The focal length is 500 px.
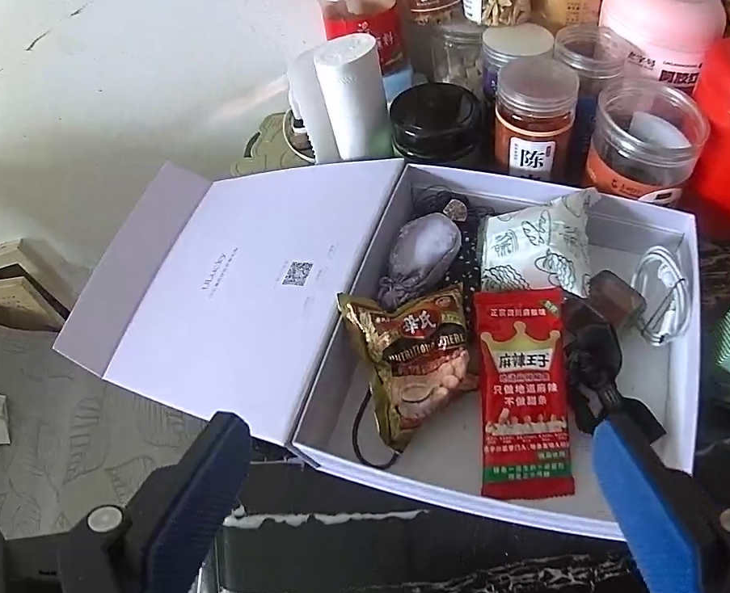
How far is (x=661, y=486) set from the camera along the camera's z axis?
79 millimetres

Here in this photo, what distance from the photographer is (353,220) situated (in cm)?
39.6

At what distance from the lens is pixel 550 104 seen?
1.115 ft

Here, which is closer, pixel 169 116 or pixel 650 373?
pixel 650 373

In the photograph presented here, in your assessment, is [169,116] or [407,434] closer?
[407,434]

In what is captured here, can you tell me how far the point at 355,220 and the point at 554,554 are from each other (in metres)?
0.294

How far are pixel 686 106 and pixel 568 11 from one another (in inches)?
6.01

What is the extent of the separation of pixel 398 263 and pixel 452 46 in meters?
0.235

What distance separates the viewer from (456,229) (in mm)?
390

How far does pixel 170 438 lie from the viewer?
750mm

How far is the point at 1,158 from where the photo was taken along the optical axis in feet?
1.949

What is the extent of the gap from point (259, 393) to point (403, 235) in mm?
169

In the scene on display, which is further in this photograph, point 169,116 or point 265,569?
point 169,116

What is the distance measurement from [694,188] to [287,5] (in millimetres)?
451

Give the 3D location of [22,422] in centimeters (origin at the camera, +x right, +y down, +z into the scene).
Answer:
(-63.6, 23.3, 73.7)

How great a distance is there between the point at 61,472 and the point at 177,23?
729 millimetres

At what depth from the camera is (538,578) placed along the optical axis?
290 millimetres

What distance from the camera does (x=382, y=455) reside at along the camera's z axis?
0.355 meters

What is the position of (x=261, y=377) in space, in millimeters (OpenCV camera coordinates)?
(-73, 57, 343)

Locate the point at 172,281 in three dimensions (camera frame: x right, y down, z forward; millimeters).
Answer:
(-192, -13, 470)

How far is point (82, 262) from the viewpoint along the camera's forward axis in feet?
2.695
